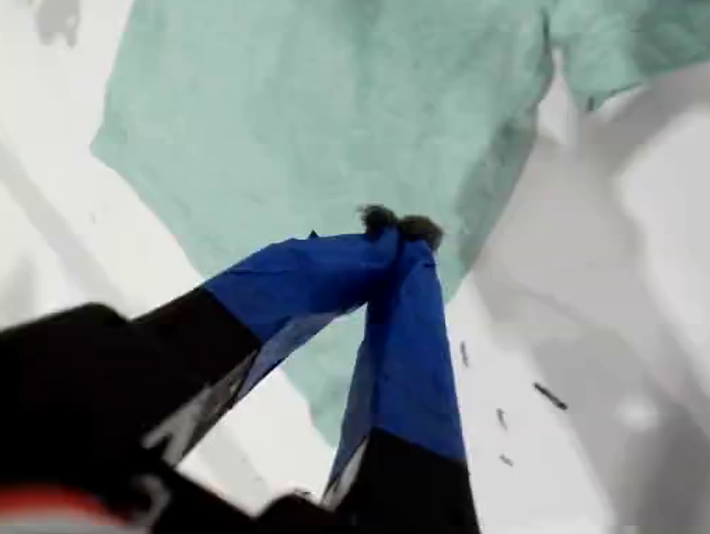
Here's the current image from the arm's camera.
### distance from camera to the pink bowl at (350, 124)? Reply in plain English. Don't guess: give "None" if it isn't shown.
None

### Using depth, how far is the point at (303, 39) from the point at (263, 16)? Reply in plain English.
Close to 3.1 cm.

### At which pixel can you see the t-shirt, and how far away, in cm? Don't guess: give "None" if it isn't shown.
(314, 81), 34.1 cm

